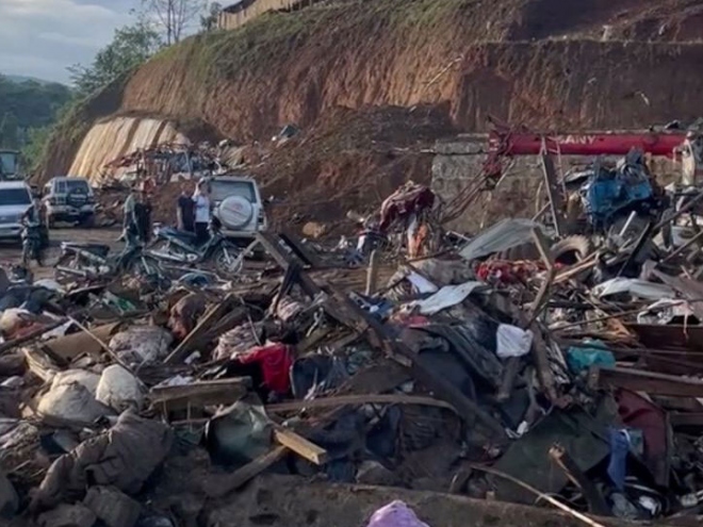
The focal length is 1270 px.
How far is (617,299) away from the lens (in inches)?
487

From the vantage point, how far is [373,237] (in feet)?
67.9

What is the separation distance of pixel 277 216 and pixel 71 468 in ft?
85.0

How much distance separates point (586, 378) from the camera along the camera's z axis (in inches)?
366

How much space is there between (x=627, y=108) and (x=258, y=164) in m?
11.7

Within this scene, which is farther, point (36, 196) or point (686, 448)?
point (36, 196)

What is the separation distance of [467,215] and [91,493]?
73.7 feet

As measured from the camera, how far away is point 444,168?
30148 millimetres

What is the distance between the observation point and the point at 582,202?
17.8 m

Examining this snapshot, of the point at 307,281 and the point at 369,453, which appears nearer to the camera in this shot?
the point at 369,453

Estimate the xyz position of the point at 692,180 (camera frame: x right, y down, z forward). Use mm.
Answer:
(5489, -1337, 20654)

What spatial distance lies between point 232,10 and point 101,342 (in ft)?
200

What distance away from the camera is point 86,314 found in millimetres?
12167

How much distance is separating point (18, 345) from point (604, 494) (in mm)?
5293

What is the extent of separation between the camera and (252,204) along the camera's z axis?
84.3ft

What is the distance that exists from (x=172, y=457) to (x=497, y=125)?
15.8 m

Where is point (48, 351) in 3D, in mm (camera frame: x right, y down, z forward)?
(-2481, 724, 10348)

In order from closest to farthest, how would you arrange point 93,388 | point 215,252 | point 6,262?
point 93,388, point 215,252, point 6,262

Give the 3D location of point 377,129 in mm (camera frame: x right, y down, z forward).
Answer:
(735, -3784, 35917)

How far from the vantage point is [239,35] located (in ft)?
181

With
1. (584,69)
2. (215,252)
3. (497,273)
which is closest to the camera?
(497,273)

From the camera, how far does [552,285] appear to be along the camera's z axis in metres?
11.9

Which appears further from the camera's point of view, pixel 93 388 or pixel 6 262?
pixel 6 262
